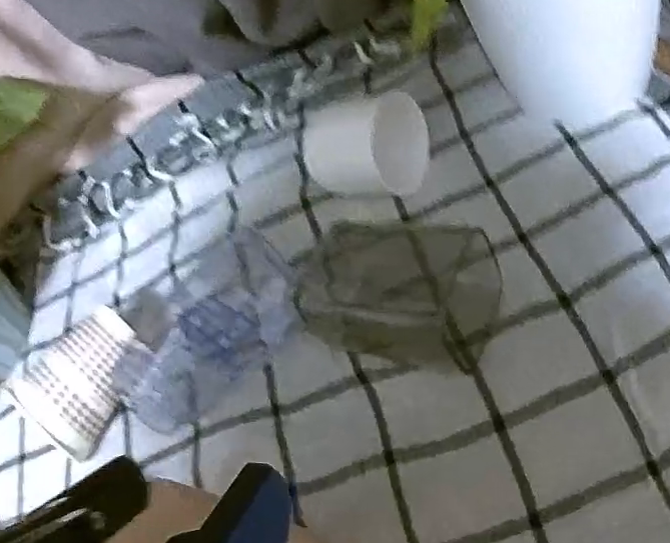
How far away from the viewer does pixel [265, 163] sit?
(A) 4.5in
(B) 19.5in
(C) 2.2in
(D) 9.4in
B
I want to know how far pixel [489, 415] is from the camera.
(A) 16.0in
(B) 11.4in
B
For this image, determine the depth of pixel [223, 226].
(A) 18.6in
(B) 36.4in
A
